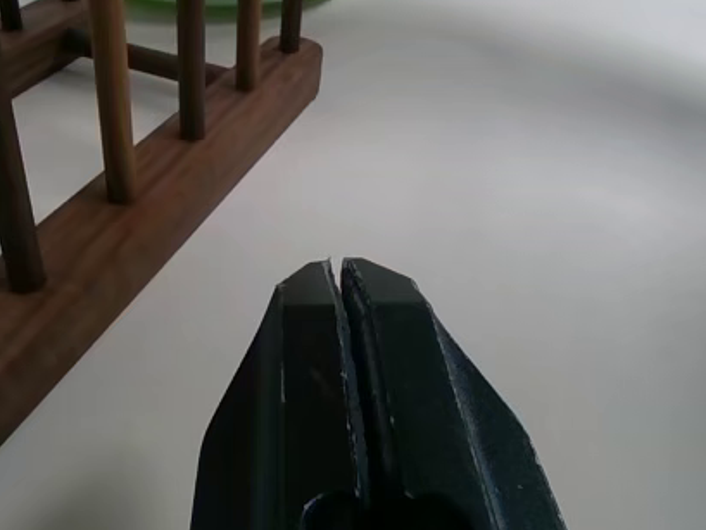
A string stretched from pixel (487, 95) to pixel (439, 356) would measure 234 millimeters.
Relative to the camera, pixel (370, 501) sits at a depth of 64 millimeters.
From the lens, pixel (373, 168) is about 238 millimeters away.
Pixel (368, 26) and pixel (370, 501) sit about 304 millimeters from each other.
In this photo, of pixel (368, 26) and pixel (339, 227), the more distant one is pixel (368, 26).
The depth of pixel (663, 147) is 276 millimeters.
